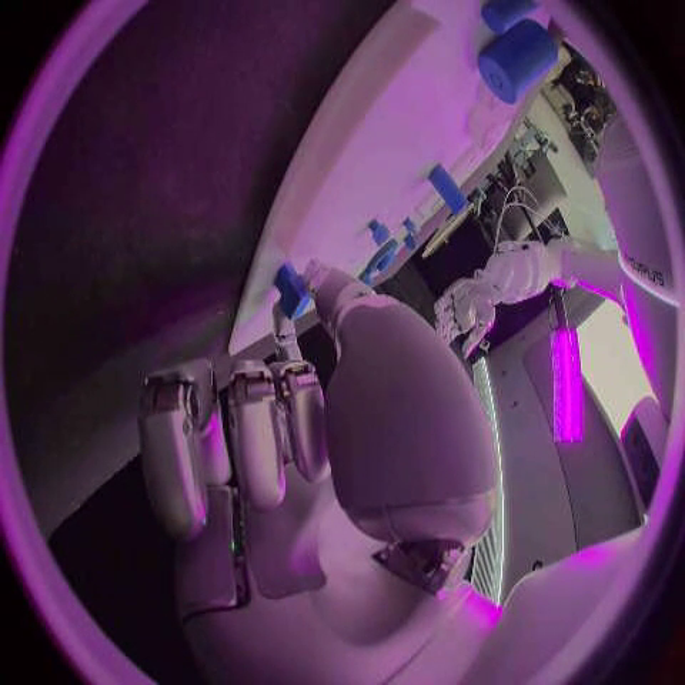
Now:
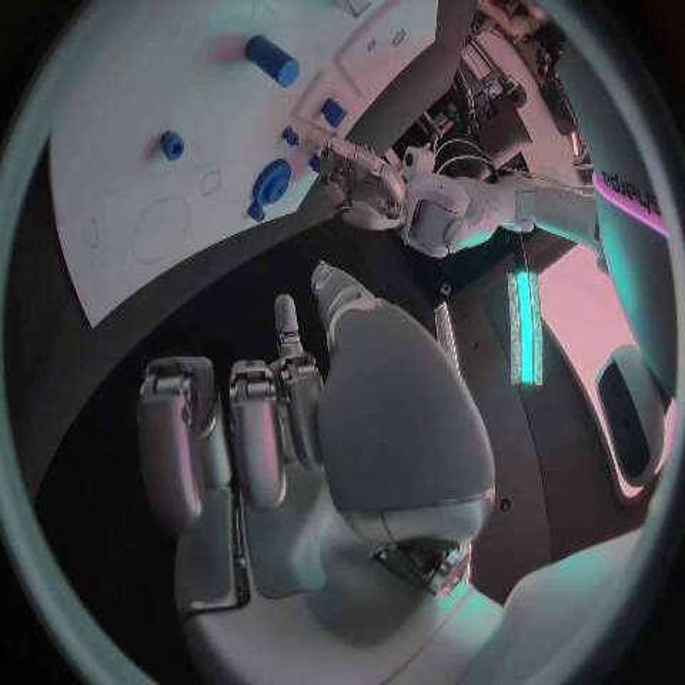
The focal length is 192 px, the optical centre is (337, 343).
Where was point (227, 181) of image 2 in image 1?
[362, 254]
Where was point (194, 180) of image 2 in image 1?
[351, 251]
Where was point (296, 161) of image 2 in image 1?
[398, 239]
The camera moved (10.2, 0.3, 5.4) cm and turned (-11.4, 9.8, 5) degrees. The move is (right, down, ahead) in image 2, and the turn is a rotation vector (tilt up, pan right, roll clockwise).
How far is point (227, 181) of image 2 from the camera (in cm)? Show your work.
In image 1: (362, 254)
Lens distortion: too large to triangulate
Estimated depth ≈ 16.0 cm
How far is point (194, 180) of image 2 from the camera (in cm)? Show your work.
In image 1: (351, 251)
Lens distortion: too large to triangulate
Estimated depth ≈ 12.0 cm
